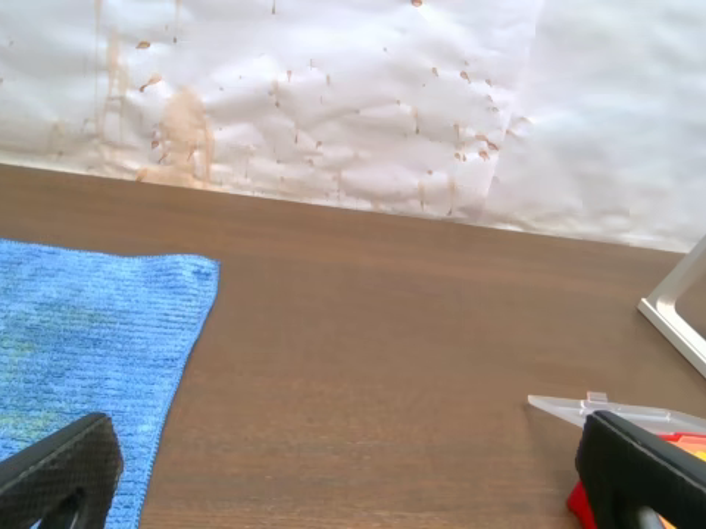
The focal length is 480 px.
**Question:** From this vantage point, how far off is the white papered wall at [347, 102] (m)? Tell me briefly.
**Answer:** It's about 0.571 m away.

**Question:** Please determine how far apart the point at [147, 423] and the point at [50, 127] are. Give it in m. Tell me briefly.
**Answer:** Approximately 0.435 m.

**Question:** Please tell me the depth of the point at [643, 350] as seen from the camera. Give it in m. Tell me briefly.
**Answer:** Depth: 0.462 m.

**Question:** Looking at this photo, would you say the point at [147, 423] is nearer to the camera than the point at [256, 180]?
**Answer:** Yep

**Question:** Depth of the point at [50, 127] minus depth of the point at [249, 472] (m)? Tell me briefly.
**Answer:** by 0.274 m

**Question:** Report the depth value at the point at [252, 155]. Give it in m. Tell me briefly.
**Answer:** It's 0.589 m away.

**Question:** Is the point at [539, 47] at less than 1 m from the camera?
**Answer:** Yep

